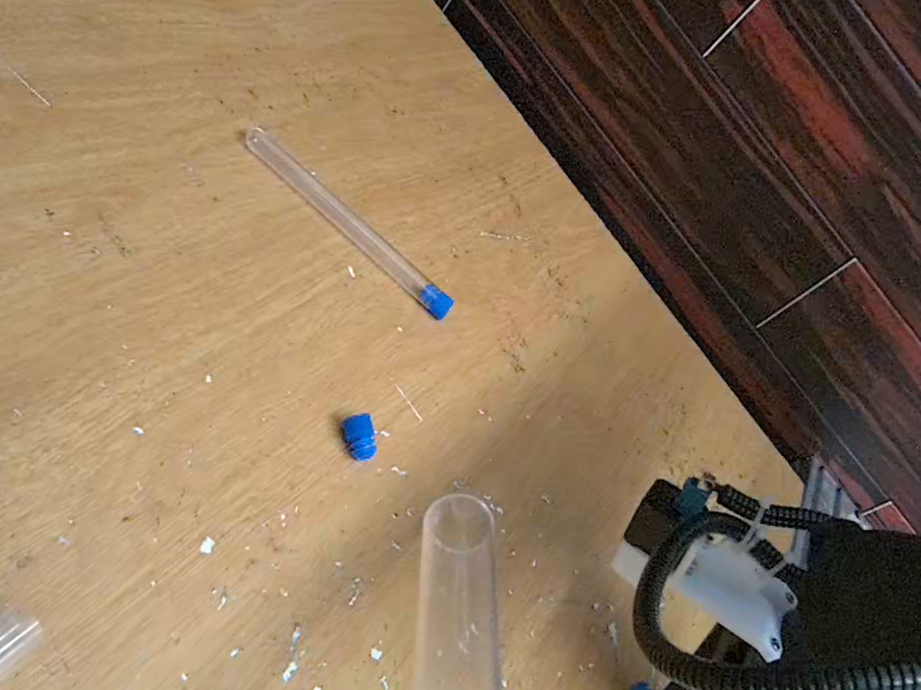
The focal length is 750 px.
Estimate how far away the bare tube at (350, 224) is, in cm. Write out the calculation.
Real span ≈ 16.4 cm
Edges: (247, 132), (447, 312)
Span in pixels = √((447 − 247)² + (312 − 132)²) = 269 px
Depth = focal length × real span / span in pixels = 750 × 16.4 / 269 = 45.7 cm
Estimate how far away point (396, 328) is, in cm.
47.5
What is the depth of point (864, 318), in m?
0.707
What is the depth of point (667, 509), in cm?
36.1
